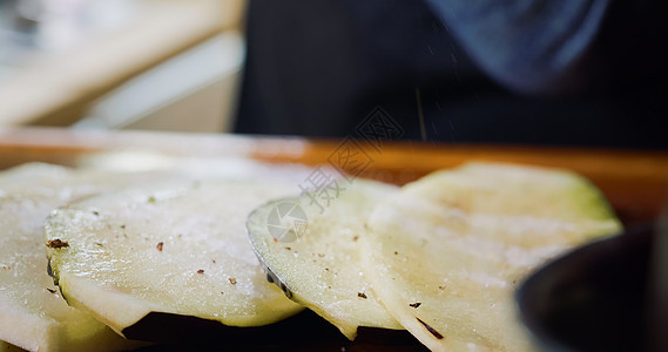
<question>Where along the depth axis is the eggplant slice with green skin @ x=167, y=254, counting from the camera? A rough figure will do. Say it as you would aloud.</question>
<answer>thirty-five centimetres</answer>
